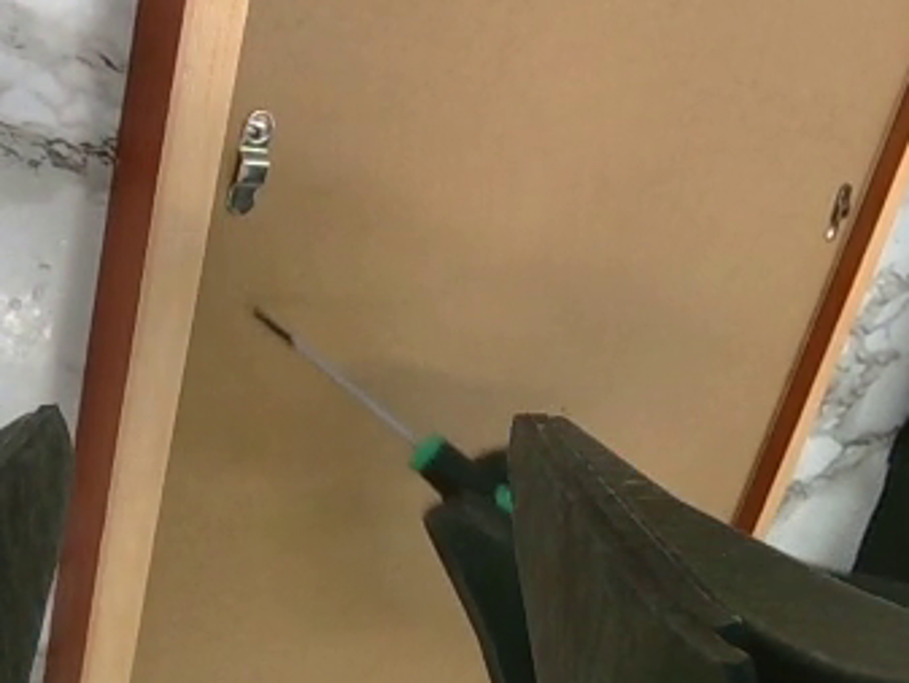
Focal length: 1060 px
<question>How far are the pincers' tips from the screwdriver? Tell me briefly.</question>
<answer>approx 8.8 cm</answer>
